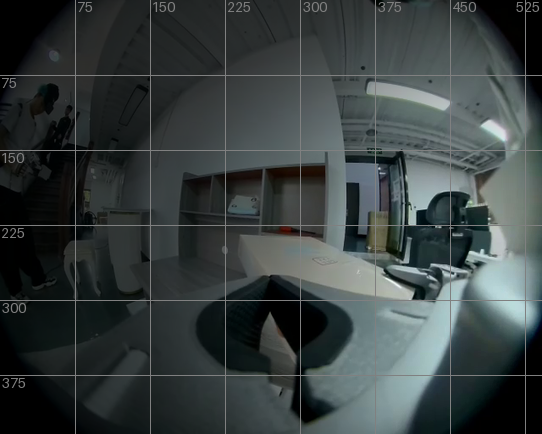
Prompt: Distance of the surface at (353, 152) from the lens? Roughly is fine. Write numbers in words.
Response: Two hundred fifty-six centimetres

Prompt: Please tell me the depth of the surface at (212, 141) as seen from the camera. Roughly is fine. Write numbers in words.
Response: Eighty-three centimetres

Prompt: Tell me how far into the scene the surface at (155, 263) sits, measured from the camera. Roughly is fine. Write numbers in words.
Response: Sixty-one centimetres

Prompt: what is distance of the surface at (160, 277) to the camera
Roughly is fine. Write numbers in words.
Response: Forty-eight centimetres

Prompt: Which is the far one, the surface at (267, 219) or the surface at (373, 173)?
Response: The surface at (373, 173)

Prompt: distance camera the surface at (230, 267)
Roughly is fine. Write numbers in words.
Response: Seventy-three centimetres

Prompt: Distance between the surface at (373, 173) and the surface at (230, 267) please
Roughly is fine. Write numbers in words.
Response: Four hundred twenty-eight centimetres

